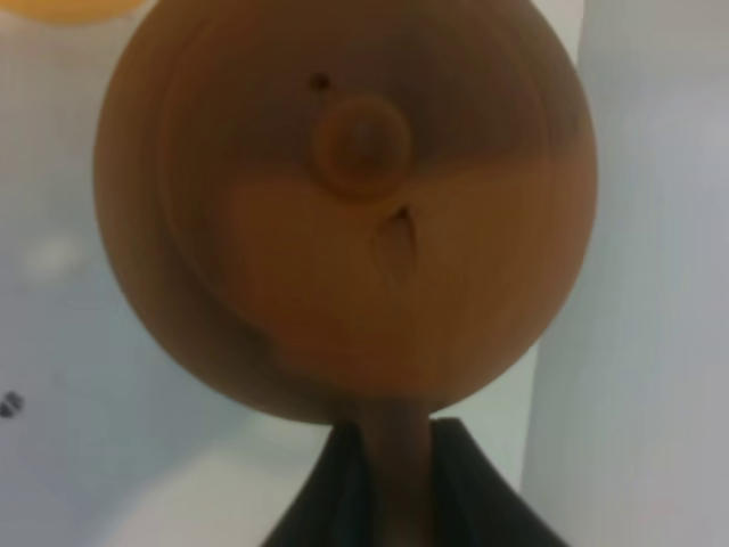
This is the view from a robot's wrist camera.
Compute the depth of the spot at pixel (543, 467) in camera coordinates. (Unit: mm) 358
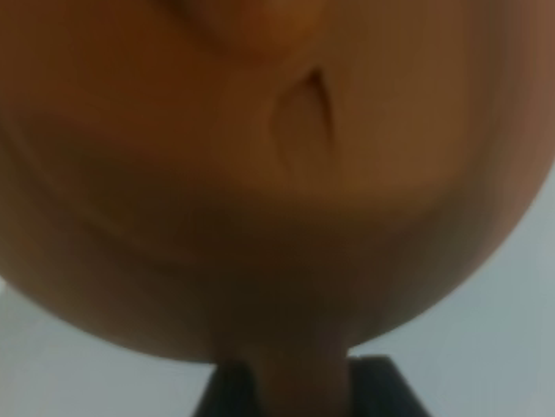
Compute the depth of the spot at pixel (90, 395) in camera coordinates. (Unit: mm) 413
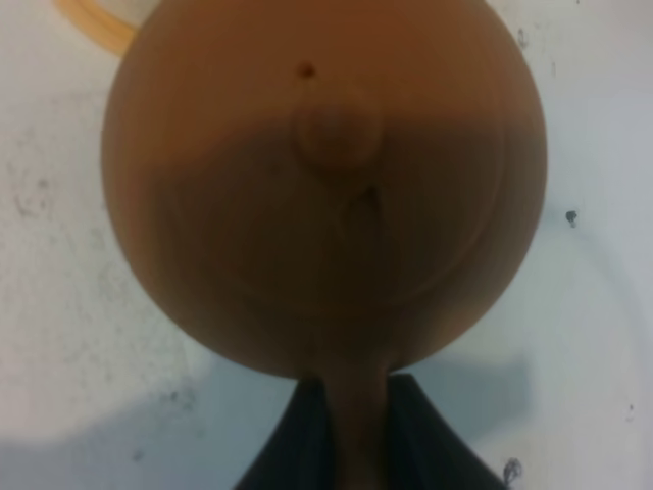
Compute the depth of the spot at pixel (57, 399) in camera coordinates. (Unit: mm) 156
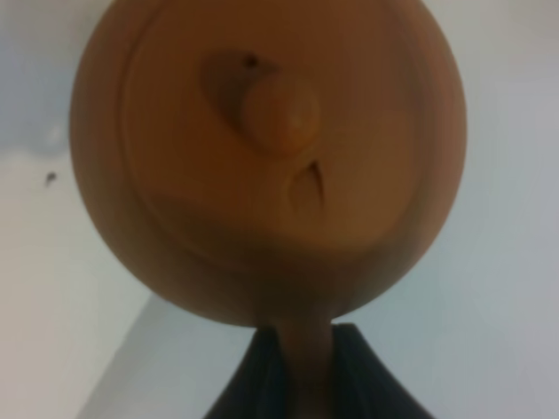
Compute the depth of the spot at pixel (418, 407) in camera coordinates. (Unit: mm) 83
